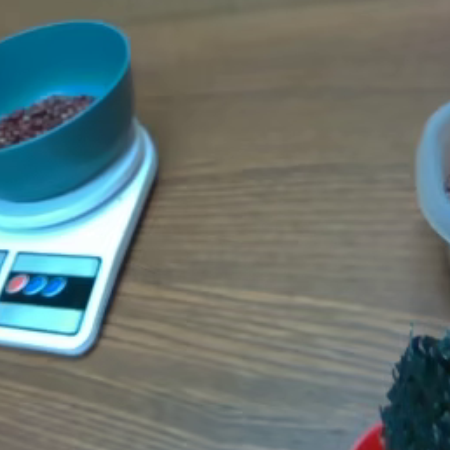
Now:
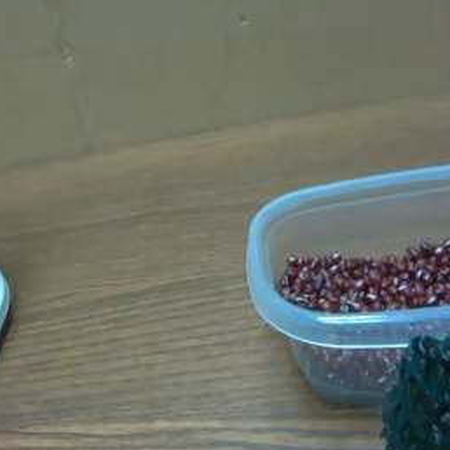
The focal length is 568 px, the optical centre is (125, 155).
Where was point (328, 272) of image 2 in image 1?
out of view
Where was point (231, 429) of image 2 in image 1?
[372, 315]
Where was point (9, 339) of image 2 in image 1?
[156, 199]
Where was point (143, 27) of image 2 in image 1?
out of view
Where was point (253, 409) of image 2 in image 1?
[397, 300]
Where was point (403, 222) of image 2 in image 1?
out of view
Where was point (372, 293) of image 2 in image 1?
out of view
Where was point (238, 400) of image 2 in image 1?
[381, 289]
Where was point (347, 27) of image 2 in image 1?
out of view
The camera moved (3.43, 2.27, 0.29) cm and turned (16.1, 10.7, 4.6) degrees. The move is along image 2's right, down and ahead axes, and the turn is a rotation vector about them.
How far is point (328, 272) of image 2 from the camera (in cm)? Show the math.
Match in image 1: out of view, so can't triangulate
Estimated depth ≈ 33.3 cm
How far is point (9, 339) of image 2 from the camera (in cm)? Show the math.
Match in image 1: (156, 199)
Lens distortion: small
Without the rotation = (156, 199) rotated by (-16.1, -10.7, -4.6) degrees = (58, 370)
Disparity in x = 58 - 9 = 49 px
Pixels from centre = 58 - 125 = -67 px
Depth = (focal length × move right - pixels from centre × move ahead) / disparity = (568 × 3.43 - (-67) × 0.29) / 49 = (1948.24 - (-19.43)) / 49 = 1967.67 / 49 = 40.2 cm
